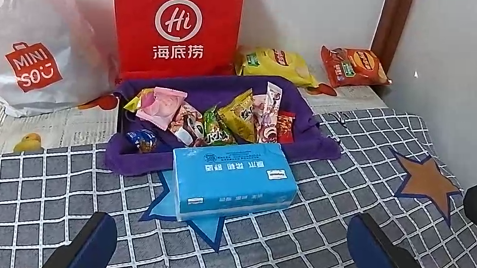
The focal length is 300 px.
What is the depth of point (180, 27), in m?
0.51
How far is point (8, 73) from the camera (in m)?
0.42
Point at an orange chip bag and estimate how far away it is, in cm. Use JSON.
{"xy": [346, 65], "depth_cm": 70.0}
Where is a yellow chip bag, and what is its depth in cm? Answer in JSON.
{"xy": [236, 116], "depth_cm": 45.8}
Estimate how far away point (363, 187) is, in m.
0.46
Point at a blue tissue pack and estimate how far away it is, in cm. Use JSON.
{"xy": [238, 180], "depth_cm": 37.3}
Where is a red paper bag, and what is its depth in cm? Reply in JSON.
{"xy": [179, 2], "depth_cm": 47.6}
